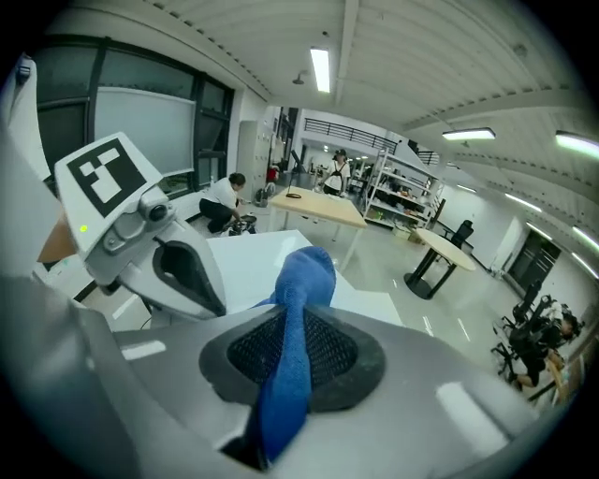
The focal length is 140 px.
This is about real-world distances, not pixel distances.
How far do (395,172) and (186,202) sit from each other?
15.323 feet

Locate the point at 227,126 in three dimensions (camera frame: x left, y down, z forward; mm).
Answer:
(1504, -2326, 2391)

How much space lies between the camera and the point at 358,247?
8.001ft

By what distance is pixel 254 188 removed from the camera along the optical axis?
3118mm

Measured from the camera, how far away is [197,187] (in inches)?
87.46

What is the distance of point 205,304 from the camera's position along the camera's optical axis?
4.58 inches

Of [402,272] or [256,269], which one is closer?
[256,269]

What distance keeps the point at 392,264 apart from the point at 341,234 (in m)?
1.096

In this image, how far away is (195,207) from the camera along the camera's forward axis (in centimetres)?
206.4

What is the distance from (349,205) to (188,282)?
1.908m

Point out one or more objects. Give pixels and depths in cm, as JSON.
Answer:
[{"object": "cloth", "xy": [303, 280], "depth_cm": 10.6}]

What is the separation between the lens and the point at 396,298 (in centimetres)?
151.9

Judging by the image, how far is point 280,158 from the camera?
428.6 centimetres

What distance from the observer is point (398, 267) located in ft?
6.953

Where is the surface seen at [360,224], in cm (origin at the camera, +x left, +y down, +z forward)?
(-61.5, -9.8, 130.8)

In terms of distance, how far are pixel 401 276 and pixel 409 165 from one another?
2.864 metres

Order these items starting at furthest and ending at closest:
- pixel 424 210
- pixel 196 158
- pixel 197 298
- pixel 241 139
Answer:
pixel 424 210, pixel 241 139, pixel 196 158, pixel 197 298

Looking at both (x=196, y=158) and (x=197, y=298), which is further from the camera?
(x=196, y=158)
